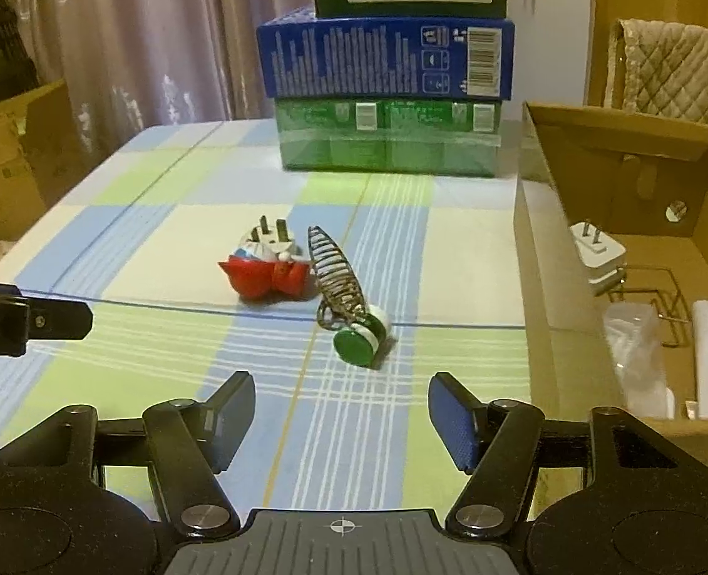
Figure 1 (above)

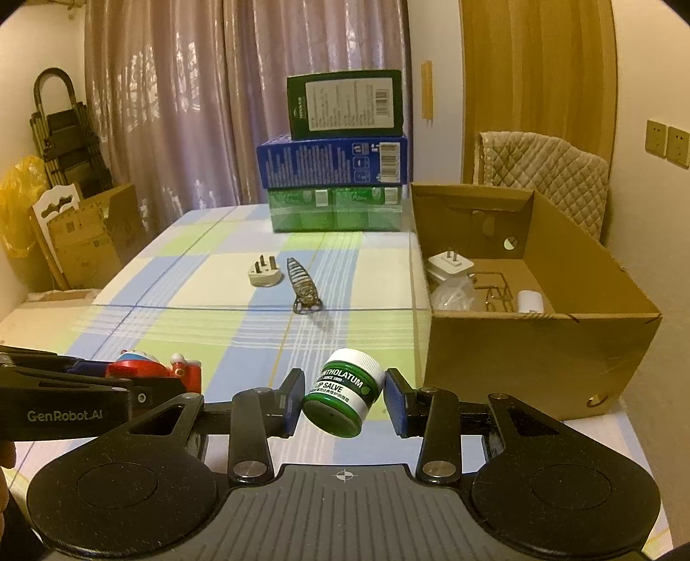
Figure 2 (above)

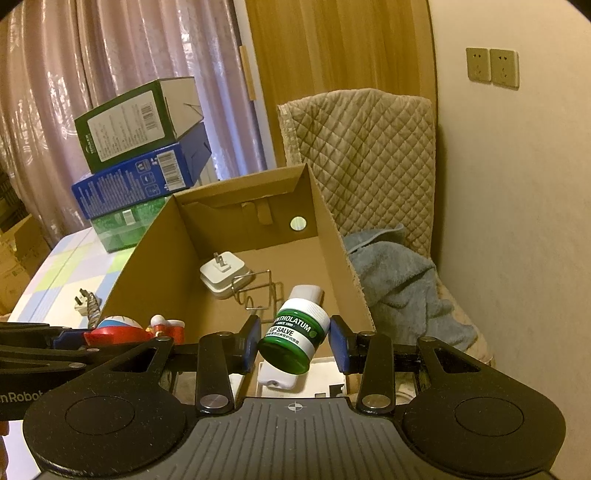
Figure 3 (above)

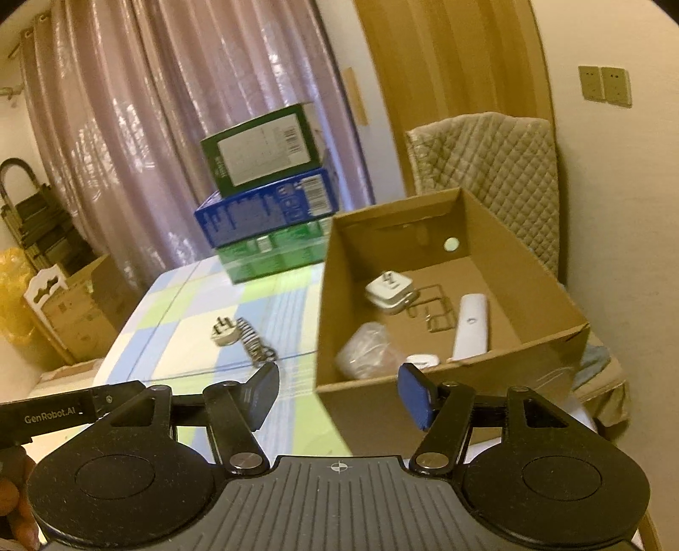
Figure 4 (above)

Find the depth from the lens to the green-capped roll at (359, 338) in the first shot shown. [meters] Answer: 0.313 m
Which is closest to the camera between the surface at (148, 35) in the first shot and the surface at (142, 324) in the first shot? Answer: The surface at (142, 324) in the first shot
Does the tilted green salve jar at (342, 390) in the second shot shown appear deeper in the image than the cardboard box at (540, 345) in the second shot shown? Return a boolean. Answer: False
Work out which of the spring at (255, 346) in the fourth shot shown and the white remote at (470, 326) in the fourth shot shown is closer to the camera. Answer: The white remote
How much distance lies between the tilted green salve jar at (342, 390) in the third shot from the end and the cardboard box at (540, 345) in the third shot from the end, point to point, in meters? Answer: 0.159 m
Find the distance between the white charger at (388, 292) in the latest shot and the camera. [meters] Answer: 0.458 m
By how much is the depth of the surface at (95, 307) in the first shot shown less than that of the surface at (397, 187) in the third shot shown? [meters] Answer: 0.312 m
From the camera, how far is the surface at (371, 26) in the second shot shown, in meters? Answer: 1.105 m
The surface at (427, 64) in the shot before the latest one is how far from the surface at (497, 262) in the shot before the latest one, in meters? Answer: 0.584 m
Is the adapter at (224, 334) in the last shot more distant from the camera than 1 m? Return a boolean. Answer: False
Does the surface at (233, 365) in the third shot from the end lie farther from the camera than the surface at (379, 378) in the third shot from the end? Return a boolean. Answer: True
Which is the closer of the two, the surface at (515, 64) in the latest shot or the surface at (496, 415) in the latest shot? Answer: The surface at (496, 415) in the latest shot
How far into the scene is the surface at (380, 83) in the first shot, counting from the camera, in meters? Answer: 0.478 m
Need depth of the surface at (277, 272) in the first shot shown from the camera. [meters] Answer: 0.365 m
